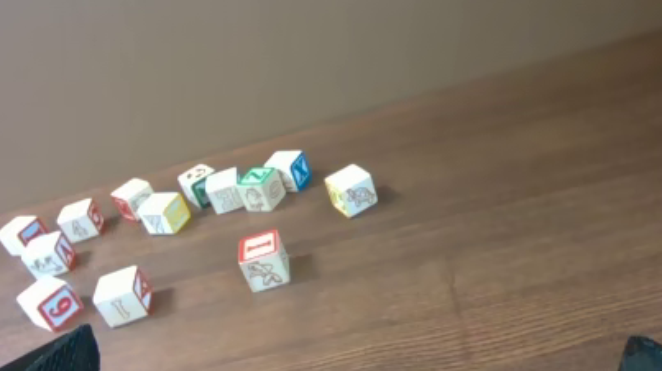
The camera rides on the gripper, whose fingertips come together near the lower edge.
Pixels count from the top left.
**Question:** Determine how far the end effector tips are from the blue-marked cube seen at (286, 161).
**Answer:** approximately 42.0cm

**Question:** How much more forward travel do the fingers need to be level with the baseball cube seen at (122, 299)?
**Answer:** approximately 24.4cm

**Question:** Would you say the baseball cube seen at (122, 299) is left or right of the gripper?
**Answer:** left

